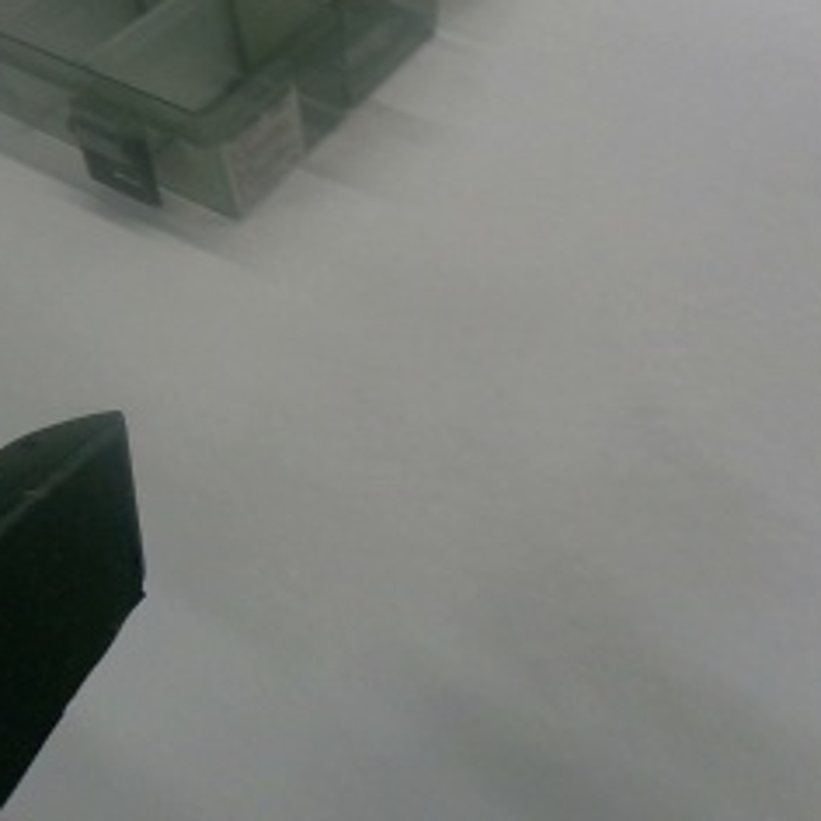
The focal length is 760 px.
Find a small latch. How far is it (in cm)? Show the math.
Position in the image: (116, 151)
Opposite edges: (71, 131), (155, 173)
Size in the image = √((155 − 71)² + (173 − 131)²) = 94 px
Actual size ≈ 2.9 cm
Depth = focal length × actual size / size in the image = 760 × 2.9 / 94 = 23.4 cm
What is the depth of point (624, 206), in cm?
24.8
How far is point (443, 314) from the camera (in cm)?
22.3
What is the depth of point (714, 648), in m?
0.17
